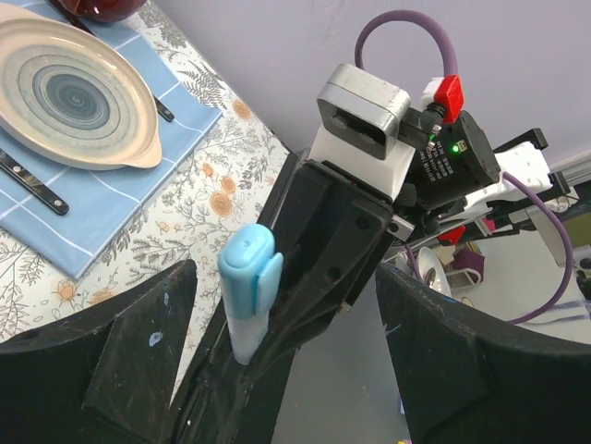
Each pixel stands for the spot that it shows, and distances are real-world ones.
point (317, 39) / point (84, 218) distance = 18.4 in
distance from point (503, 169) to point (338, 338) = 14.4 in
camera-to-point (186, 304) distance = 5.3 in
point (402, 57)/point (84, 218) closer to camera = Point (84, 218)
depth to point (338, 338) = 24.1 in
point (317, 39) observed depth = 24.0 in
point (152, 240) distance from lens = 17.0 in
